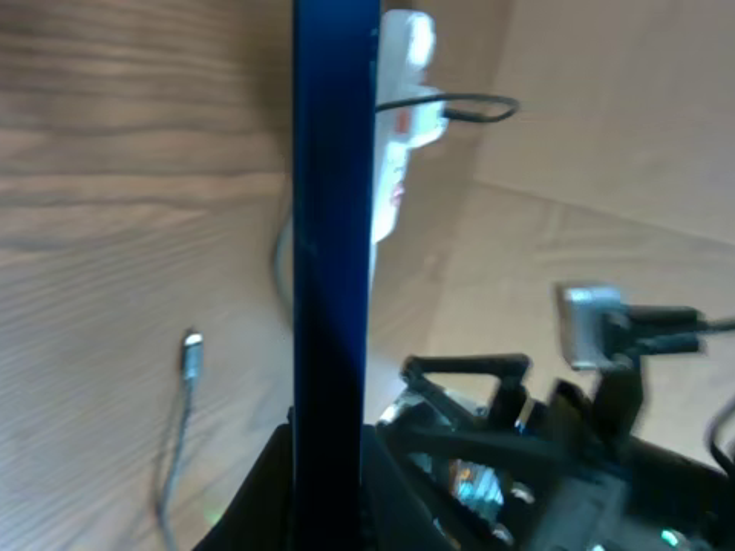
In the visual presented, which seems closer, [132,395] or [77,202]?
[77,202]

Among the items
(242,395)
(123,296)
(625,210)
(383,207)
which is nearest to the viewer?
(123,296)

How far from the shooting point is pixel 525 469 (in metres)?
0.214

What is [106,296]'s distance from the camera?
0.250 metres

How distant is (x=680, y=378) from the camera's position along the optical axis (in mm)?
799

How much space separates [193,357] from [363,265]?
0.298 metres

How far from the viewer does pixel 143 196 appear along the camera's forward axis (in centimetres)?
25.1

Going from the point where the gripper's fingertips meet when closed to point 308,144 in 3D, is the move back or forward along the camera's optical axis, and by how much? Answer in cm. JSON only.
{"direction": "back", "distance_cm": 3.8}

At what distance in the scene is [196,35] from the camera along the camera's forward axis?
25.1 centimetres

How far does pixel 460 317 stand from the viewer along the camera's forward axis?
3.133ft

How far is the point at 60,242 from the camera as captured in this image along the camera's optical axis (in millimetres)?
217

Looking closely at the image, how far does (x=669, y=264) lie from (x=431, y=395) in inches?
24.12

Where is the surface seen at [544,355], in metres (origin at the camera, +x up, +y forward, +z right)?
(-0.140, 0.892, 0.306)

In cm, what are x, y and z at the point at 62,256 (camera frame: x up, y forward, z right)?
(0.9, 22.0, -14.2)

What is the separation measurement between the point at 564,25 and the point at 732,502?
70.4 centimetres

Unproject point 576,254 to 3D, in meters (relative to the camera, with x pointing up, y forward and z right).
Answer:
(0.033, 0.825, 0.333)

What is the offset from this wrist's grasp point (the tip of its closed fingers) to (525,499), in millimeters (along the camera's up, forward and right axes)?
(-62, 121, 75)

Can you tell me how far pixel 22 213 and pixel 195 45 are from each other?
122 mm

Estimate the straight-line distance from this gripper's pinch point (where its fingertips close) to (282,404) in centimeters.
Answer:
40.8

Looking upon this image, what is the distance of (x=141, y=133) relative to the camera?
9.40 inches

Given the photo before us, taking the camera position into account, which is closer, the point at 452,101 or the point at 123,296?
the point at 123,296

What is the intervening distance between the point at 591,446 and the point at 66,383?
0.254 meters

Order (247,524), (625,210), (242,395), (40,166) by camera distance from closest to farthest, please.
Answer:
(247,524), (40,166), (242,395), (625,210)

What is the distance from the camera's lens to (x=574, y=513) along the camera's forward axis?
21.1 cm

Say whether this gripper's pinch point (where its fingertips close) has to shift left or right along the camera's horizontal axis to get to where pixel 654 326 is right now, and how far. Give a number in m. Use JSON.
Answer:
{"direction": "right", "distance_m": 0.139}

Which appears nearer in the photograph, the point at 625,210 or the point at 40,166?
the point at 40,166

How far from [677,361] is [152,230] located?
2.656 ft
